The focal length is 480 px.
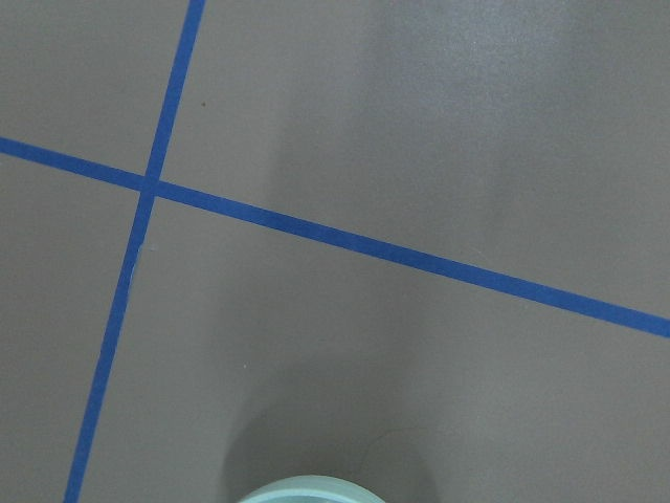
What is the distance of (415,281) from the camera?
282 millimetres

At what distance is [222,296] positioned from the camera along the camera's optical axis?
11.67 inches

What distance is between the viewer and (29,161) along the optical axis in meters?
0.311

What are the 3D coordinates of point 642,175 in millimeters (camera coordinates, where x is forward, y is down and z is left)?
(266, -41, -169)

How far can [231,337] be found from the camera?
29.6 cm

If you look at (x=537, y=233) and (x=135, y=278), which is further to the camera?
(x=135, y=278)

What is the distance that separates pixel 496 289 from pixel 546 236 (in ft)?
0.134

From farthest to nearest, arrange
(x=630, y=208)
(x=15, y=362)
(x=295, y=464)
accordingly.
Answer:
(x=15, y=362) → (x=295, y=464) → (x=630, y=208)

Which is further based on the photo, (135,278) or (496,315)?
(135,278)

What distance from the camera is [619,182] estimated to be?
0.267m

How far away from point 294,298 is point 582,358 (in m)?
0.168

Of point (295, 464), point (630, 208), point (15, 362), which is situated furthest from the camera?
point (15, 362)

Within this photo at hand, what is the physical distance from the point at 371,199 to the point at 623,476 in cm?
21.1

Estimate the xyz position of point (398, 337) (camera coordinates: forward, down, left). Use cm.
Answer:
(28.4, 5.2, -3.7)

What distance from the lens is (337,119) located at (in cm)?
28.5

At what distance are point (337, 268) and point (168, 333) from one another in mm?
114

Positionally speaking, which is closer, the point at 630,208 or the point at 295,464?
the point at 630,208

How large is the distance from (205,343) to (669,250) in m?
0.272

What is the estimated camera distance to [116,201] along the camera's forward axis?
304 millimetres

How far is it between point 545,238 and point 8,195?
0.335 meters

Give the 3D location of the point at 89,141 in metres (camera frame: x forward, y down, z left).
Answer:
(0.305, -0.068, 0.155)

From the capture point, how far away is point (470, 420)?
280 millimetres

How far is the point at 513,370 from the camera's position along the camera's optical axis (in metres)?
0.276
